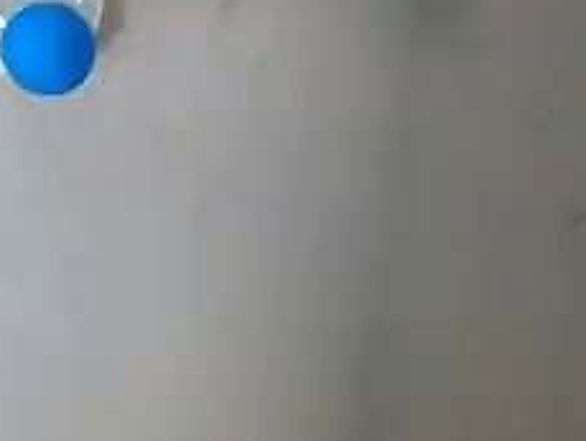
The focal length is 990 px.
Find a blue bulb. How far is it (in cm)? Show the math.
Pixel: (64, 47)
Edges: (1, 49), (95, 49)
Size in the image = 95 - 1 = 94 px
True size ~ 4.0 cm
Depth = focal length * true size / size in the image = 990 * 4.0 / 94 = 42.1 cm
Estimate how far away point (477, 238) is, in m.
0.56
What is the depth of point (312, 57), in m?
0.55
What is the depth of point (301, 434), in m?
0.59
